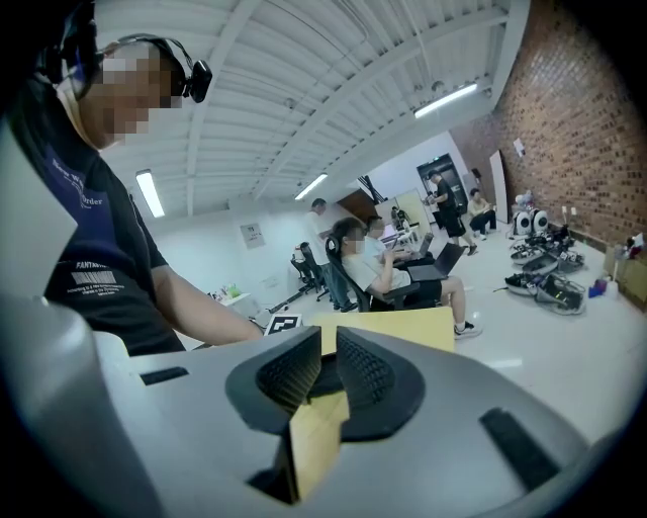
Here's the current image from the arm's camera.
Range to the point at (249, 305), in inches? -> 112.7
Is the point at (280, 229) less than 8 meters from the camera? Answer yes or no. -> Yes.
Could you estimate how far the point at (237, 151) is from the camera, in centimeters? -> 199.6
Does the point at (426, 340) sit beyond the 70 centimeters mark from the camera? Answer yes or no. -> No.
